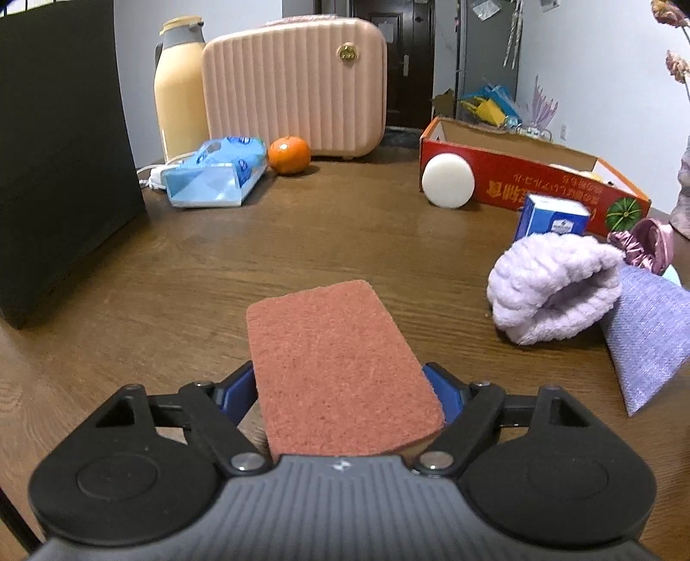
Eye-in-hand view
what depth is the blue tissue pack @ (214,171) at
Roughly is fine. Approximately 34 cm.
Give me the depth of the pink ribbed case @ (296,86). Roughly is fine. Approximately 42 cm.
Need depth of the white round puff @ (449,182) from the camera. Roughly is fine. Approximately 34 cm.
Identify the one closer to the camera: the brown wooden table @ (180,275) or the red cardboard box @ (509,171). The brown wooden table.
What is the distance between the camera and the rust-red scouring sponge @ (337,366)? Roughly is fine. Approximately 13 cm.
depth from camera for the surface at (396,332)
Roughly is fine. Approximately 15 cm.
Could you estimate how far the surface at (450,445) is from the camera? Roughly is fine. Approximately 7 cm.
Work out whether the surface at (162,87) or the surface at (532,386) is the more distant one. The surface at (162,87).
